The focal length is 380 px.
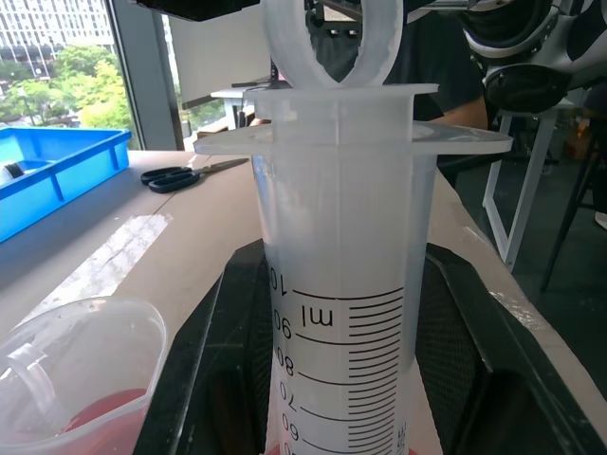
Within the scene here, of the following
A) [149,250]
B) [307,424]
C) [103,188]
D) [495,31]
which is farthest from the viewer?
[103,188]

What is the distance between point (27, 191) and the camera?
39.4 cm

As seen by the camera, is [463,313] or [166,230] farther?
[166,230]

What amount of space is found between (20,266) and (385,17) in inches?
16.01

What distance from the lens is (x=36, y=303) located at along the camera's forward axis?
0.305m

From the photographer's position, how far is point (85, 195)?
0.511 meters

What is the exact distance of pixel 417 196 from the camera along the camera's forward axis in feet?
0.237

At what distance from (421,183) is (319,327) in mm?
35

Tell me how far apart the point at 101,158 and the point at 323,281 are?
53.2cm

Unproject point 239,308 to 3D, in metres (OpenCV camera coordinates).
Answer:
(-0.012, 0.015, 0.070)

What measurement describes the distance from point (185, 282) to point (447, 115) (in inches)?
27.35

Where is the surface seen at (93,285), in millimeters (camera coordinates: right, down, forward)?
(-185, 49, 325)

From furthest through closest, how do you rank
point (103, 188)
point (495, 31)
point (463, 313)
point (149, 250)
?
point (103, 188)
point (149, 250)
point (495, 31)
point (463, 313)

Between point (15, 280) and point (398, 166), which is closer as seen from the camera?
point (398, 166)

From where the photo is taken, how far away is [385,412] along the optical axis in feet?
0.282

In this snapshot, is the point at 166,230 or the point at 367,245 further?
the point at 166,230

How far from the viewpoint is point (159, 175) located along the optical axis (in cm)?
54.6

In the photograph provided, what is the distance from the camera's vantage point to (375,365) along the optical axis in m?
0.080

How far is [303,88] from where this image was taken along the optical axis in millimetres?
69

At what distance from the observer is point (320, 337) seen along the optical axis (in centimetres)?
7.8

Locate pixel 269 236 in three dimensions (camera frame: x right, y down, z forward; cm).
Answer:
(-0.7, 0.1, 7.9)

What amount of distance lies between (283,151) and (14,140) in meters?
0.654

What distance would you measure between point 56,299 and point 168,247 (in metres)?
0.107
